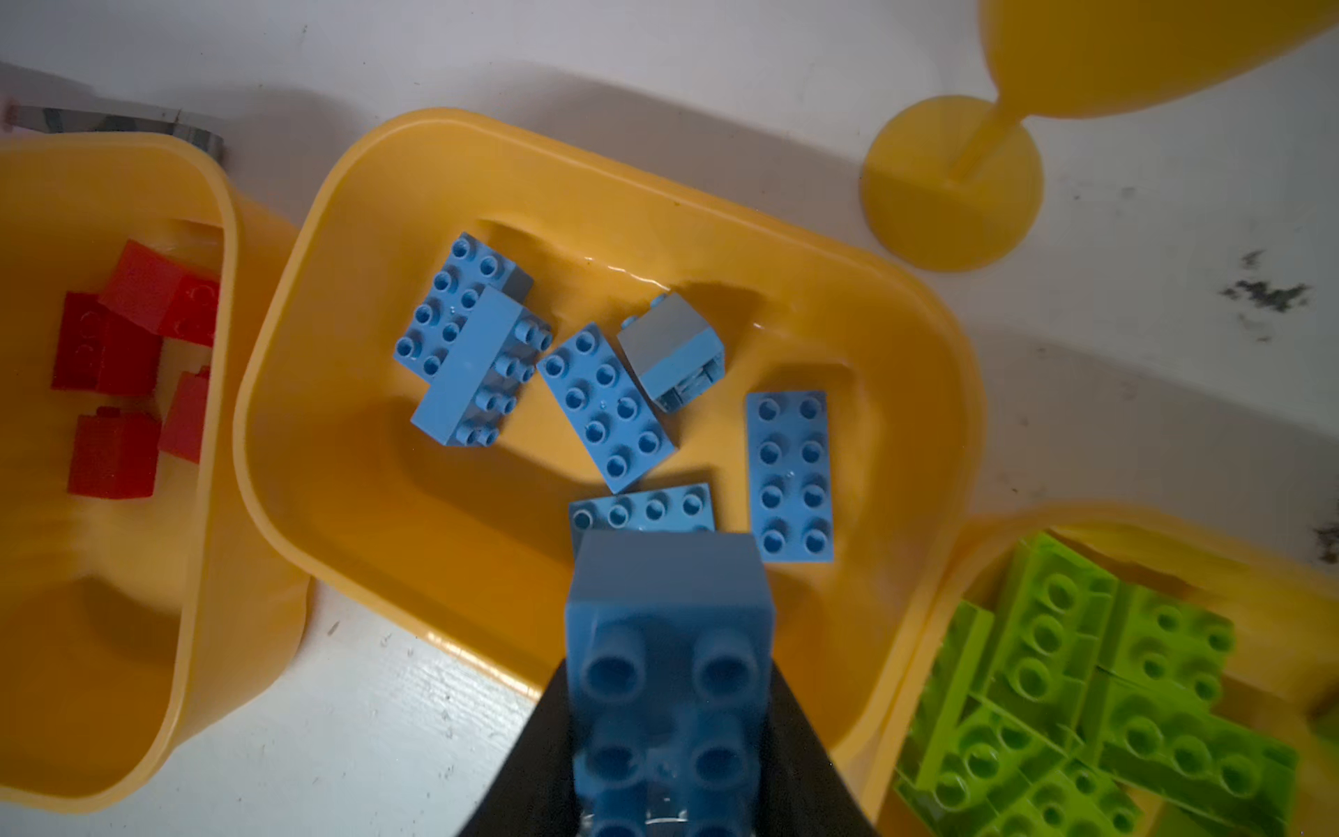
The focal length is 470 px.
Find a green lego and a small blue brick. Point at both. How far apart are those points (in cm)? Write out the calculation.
Green lego: pixel (941, 704), depth ~ 16.6 cm
Small blue brick: pixel (788, 416), depth ~ 19.0 cm
Difference in the image plane ~ 10.6 cm
Depth difference = 19.0 - 16.6 = 2.4 cm
Distance = sqrt(difference in the image plane**2 + depth difference**2) = sqrt(10.6**2 + 2.4**2) = 10.9 cm
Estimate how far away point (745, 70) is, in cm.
22.6
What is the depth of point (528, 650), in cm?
16.5
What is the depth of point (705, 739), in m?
0.07
